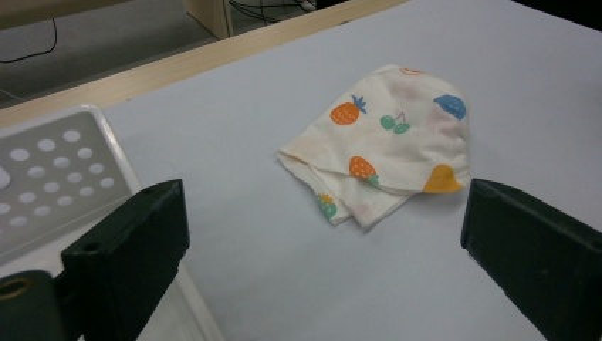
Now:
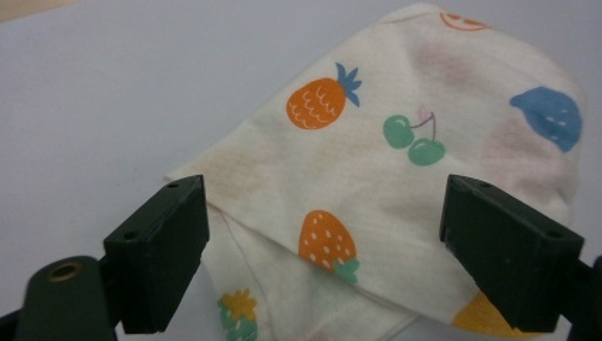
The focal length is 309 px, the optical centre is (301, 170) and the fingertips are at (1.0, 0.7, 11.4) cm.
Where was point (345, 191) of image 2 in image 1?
[366, 149]
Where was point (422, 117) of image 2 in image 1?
[397, 114]
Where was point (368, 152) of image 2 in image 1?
[374, 132]
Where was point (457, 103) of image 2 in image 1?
[412, 105]
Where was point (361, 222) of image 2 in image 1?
[376, 160]
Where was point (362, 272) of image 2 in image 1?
[380, 179]
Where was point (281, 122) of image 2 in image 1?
[329, 124]
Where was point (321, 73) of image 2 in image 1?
[344, 100]
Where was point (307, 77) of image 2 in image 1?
[337, 103]
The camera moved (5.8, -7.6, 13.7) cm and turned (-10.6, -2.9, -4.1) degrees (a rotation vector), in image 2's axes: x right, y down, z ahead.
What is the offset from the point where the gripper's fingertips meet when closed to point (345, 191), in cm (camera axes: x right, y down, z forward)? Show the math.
Same point in image 1: (366, 149)
Lens distortion: small
Corrected for the turn = (366, 149) rotated by (10.6, 2.9, 4.1) degrees = (388, 95)
Shift in y = 95 − 191 = -96 px
Pixels from centre = 95 − 170 = -75 px
Depth = (focal length × move down − pixels from centre × move ahead) ÷ shift = (309 × (-7.6) − (-75) × 13.7) ÷ (-96) = (-2348.4 − (-1027.5)) ÷ (-96) = -1320.9 ÷ (-96) = 13.8 cm
Right of the camera = (x − centre x) × depth ÷ focal length = (345 − 301) × 13.8 ÷ 309 = 2.0 cm
Down from the camera = (y − centre y) × depth ÷ focal length = (191 − 170) × 13.8 ÷ 309 = 0.9 cm
From the fingertips = (right, down, depth) − fingertips = (2.0, 0.9, 13.8) − (1.0, 0.7, 11.4) = (1.0, 0.2, 2.4) cm
Between the fingers? no
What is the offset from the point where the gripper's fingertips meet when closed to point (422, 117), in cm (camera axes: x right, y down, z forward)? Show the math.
Same point in image 1: (397, 114)
Lens distortion: small
Corrected for the turn = (397, 114) rotated by (10.6, 2.9, 4.1) degrees = (426, 59)
Shift in y = 59 − 117 = -58 px
Pixels from centre = 59 − 170 = -111 px
Depth = (focal length × move down − pixels from centre × move ahead) ÷ shift = (309 × (-7.6) − (-111) × 13.7) ÷ (-58) = (-2348.4 − (-1520.7)) ÷ (-58) = -827.7 ÷ (-58) = 14.3 cm
Right of the camera = (x − centre x) × depth ÷ focal length = (422 − 301) × 14.3 ÷ 309 = 5.6 cm
Down from the camera = (y − centre y) × depth ÷ focal length = (117 − 170) × 14.3 ÷ 309 = -2.5 cm
From the fingertips = (right, down, depth) − fingertips = (5.6, -2.5, 14.3) − (1.0, 0.7, 11.4) = (4.6, -3.2, 2.9) cm
Between the fingers? no
